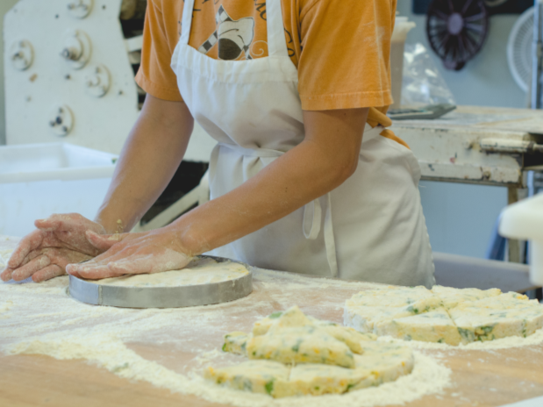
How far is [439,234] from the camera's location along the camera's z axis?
5556mm

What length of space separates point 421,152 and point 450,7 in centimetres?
337

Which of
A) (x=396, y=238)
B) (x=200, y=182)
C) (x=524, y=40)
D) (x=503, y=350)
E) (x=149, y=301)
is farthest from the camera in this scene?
(x=524, y=40)

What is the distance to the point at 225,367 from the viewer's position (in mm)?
764

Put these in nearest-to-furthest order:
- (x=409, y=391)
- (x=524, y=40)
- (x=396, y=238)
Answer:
(x=409, y=391) → (x=396, y=238) → (x=524, y=40)

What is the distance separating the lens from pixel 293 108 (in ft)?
4.18

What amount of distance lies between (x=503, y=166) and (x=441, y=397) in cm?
162

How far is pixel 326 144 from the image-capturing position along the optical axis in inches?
45.7

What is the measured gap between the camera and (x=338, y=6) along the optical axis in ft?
3.64

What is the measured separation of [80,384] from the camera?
733mm

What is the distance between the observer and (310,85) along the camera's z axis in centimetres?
116

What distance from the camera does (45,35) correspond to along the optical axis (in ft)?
9.47

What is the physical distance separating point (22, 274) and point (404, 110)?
176 cm

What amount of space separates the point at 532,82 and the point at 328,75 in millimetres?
2706

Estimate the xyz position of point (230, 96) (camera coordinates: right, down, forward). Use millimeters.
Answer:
(-86, -225, 1299)

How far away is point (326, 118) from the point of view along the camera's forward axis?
3.80 ft

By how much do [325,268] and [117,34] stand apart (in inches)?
69.2

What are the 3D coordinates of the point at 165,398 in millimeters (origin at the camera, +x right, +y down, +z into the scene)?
(-120, 221, 699)

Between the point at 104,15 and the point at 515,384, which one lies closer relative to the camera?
the point at 515,384

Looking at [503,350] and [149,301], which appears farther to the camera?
[149,301]

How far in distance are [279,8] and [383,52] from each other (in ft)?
0.72

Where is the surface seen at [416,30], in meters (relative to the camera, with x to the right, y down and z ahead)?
(1.28, -1.53, 5.54)

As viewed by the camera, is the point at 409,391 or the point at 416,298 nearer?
the point at 409,391
